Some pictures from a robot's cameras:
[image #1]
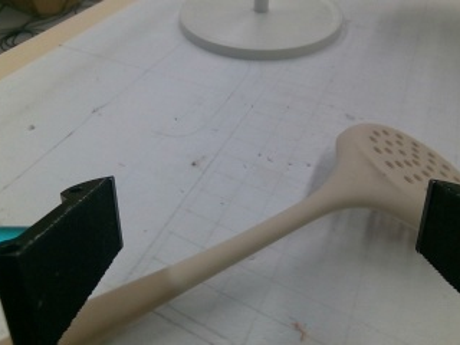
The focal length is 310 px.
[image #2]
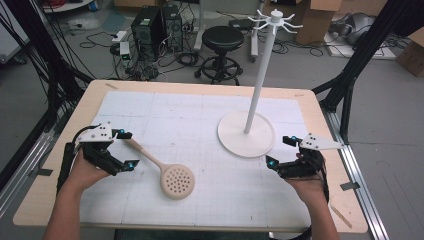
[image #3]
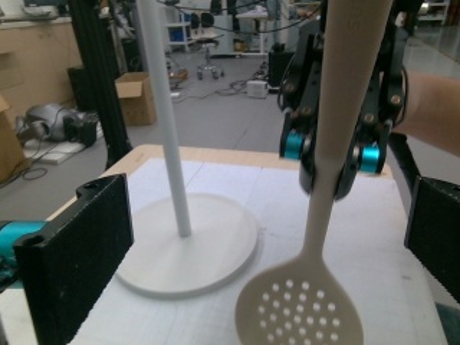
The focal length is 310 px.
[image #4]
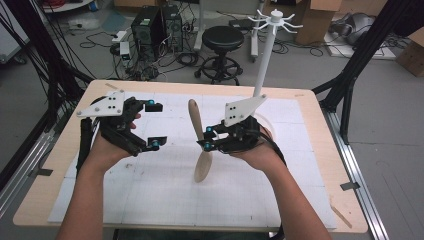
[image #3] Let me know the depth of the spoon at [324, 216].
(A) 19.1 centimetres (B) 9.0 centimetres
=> (A) 19.1 centimetres
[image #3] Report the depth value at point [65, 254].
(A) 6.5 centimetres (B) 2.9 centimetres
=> (A) 6.5 centimetres
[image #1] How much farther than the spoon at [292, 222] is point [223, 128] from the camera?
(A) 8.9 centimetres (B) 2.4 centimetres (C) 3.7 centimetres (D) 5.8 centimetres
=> (A) 8.9 centimetres
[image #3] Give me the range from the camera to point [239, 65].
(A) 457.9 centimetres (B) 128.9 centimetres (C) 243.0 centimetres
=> (A) 457.9 centimetres
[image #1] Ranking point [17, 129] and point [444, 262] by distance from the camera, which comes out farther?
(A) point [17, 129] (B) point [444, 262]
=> (A) point [17, 129]
